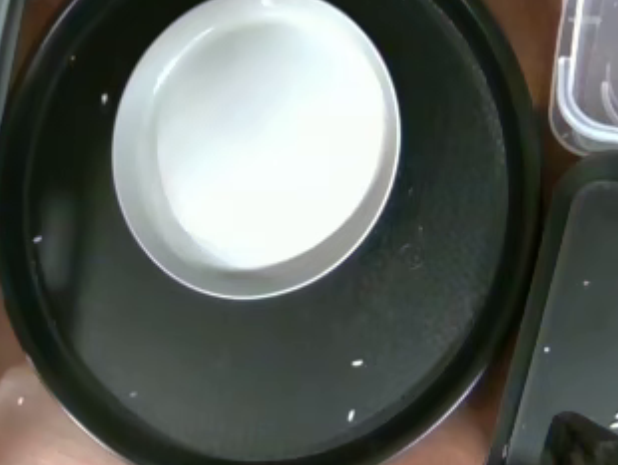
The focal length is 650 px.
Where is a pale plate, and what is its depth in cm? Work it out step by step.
Pixel: (258, 124)
Edge pixels: (112, 143), (397, 143)
Size in the image = 397 - 112 = 285 px
Real size ≈ 18.2 cm
Depth = focal length · real size / size in the image = 650 · 18.2 / 285 = 41.5 cm
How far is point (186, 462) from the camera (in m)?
0.410
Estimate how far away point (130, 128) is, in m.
0.428
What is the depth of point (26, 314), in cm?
46.1
